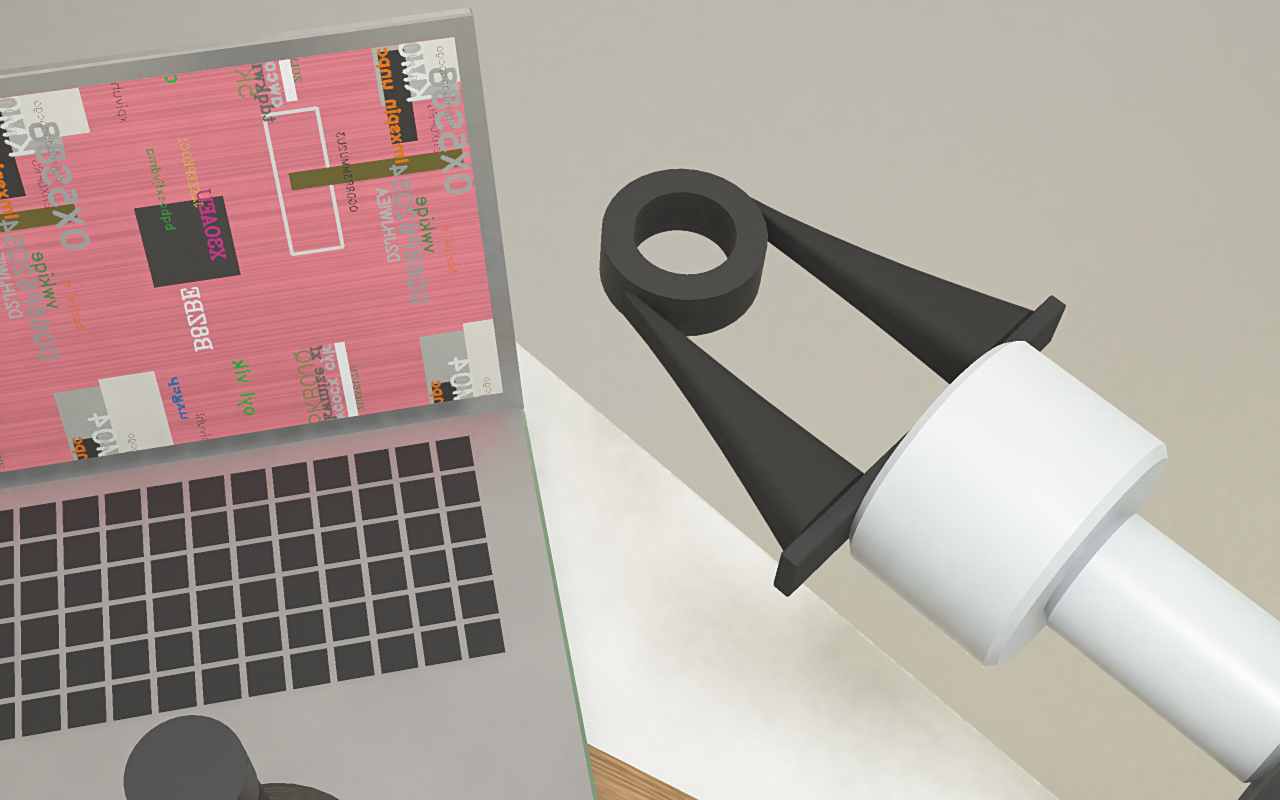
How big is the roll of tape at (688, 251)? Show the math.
Actual span ≈ 5.0 cm
Edge pixels: (601, 235), (763, 266)
Span in pixels = √((763 - 601)² + (266 - 235)²) = 165 px
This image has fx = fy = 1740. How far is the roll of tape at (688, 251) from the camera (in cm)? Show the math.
Depth = focal length × actual span / span in pixels = 1740 × 5.0 / 165 = 52.7 cm
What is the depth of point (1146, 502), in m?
1.695
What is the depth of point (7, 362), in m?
0.762
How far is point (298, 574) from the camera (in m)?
0.774
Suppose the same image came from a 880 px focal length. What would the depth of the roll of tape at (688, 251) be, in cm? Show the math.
Depth = focal length × actual span / span in pixels = 880 × 5.0 / 165 = 26.7 cm
